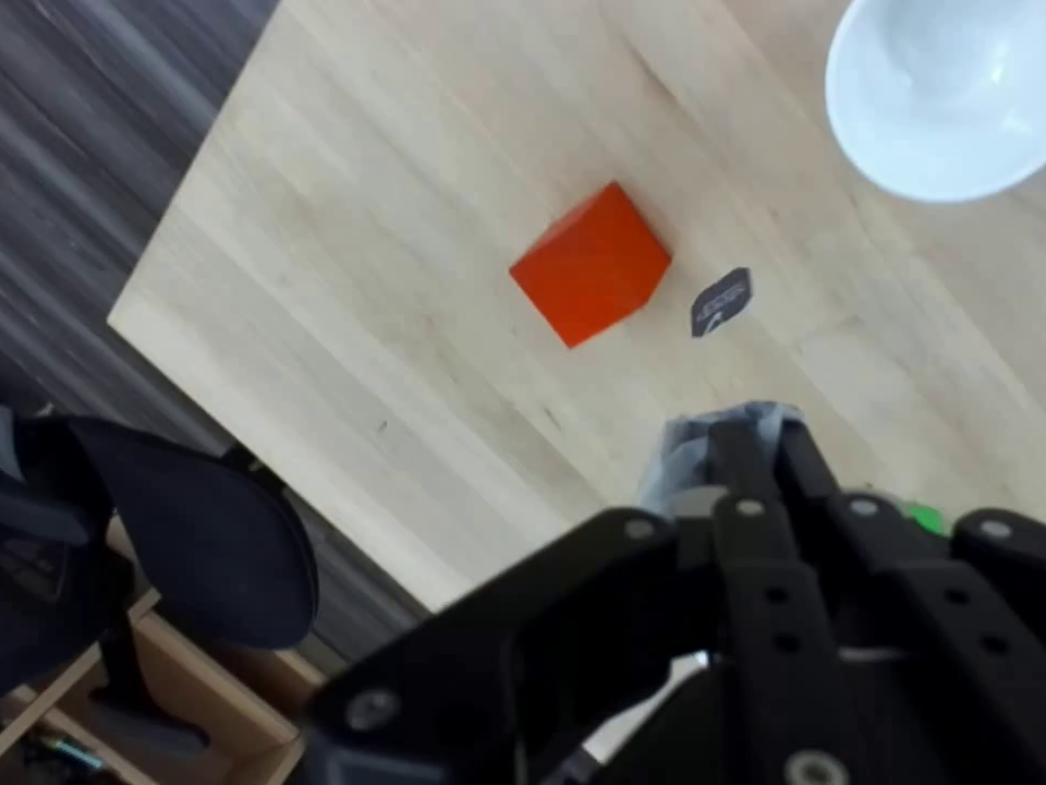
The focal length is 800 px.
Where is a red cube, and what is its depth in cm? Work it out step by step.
Location: (592, 267)
Endpoints: (539, 311), (649, 225)
Size in pixels = √((649 - 539)² + (311 - 225)²) = 140 px
Physical size ≈ 7.0 cm
Depth = focal length · physical size / size in pixels = 800 · 7.0 / 140 = 40.0 cm
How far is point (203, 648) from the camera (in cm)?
239.8
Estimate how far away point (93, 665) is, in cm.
213.5
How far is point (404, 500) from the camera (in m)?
0.596
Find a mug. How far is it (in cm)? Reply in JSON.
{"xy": [963, 99], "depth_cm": 25.3}
